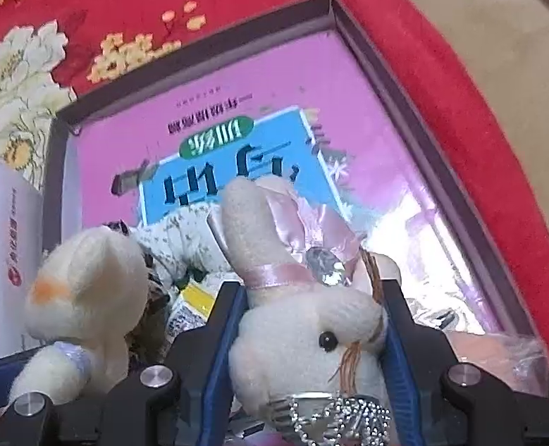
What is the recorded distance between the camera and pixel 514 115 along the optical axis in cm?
22.9

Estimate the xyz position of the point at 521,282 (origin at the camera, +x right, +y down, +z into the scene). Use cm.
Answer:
(11.7, 3.1, 18.2)

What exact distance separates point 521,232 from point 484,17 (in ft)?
0.59

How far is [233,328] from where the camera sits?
0.339ft

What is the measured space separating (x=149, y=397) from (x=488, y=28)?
1.015ft

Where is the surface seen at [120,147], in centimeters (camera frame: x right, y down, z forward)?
(-11.0, -5.1, 29.0)

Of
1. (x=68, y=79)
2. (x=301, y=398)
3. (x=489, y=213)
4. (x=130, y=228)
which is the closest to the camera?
(x=301, y=398)

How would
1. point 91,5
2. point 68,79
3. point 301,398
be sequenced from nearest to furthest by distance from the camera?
1. point 301,398
2. point 68,79
3. point 91,5

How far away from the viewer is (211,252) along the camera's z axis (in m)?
0.21

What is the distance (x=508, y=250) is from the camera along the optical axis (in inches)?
7.45

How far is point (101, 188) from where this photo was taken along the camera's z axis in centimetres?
28.1

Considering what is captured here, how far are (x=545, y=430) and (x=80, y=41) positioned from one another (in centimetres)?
45.9

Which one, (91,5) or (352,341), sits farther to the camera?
(91,5)

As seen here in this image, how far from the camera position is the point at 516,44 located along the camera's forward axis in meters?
0.25

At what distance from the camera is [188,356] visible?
0.09 meters

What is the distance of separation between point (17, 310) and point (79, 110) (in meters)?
0.16

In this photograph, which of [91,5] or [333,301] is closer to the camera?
[333,301]

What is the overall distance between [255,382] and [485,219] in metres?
0.15

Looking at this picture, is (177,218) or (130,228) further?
(130,228)

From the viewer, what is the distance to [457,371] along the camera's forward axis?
79mm

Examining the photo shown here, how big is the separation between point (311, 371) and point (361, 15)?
26.5 cm

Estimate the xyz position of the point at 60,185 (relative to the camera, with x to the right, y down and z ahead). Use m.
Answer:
(-0.150, -0.023, 0.275)

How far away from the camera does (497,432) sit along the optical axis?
0.203 feet
